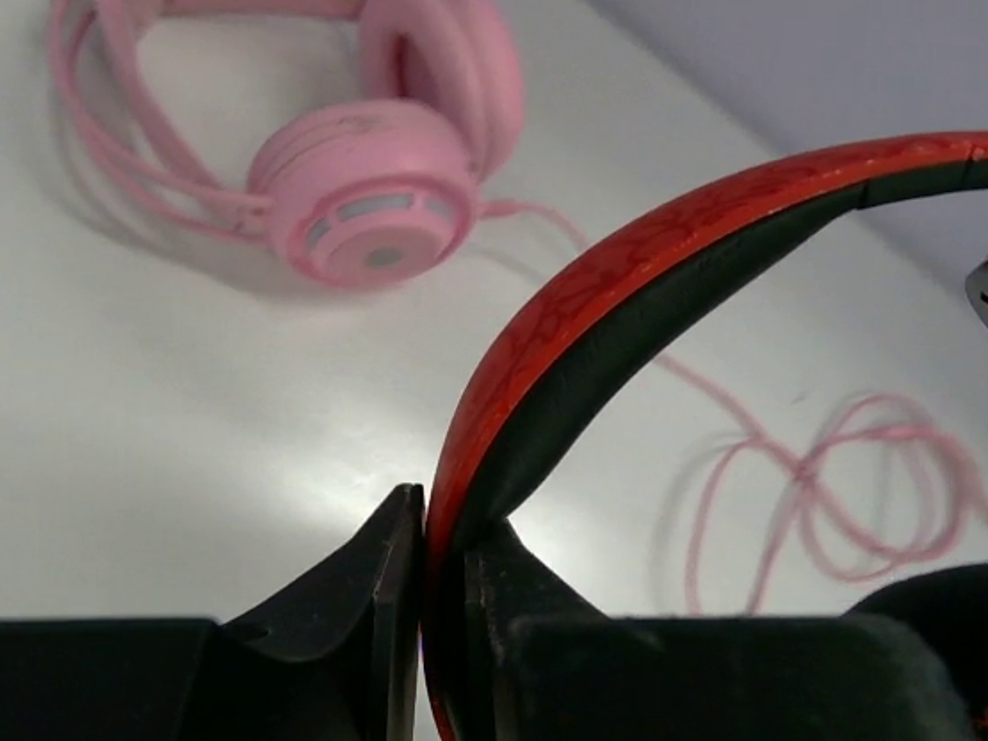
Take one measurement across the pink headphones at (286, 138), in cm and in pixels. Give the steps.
True size ≈ 20.4 cm
Opposite edges: (80, 138), (517, 138)
Size in the image = 517 − 80 = 437 px
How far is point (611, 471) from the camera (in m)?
0.421
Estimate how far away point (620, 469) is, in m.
0.424
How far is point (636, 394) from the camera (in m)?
0.442
